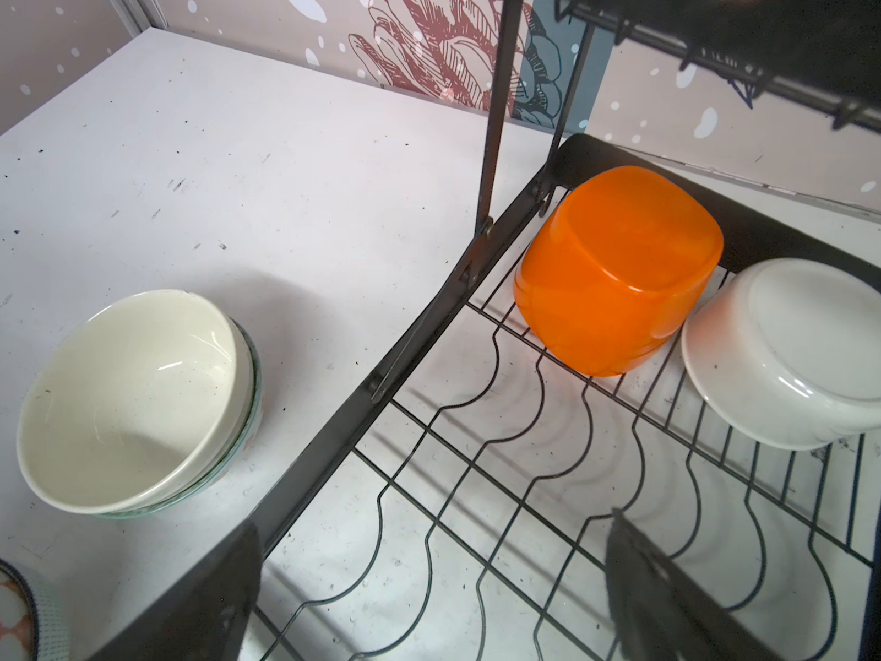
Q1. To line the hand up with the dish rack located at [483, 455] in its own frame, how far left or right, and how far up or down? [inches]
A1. Shift 1.4 in to the right and 3.9 in down.

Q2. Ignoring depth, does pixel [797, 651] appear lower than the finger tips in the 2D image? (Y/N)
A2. Y.

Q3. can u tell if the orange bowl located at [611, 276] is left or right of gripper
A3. I'd say right.

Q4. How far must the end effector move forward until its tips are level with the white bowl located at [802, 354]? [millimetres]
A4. About 113 mm, forward only.

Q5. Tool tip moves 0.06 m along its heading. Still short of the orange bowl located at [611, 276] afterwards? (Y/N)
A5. Y.

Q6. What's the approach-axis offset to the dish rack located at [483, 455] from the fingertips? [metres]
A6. About 0.125 m.

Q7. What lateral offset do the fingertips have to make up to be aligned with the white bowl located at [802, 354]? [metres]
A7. Approximately 0.206 m to the right.

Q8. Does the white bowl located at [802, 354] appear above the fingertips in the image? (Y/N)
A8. Y.

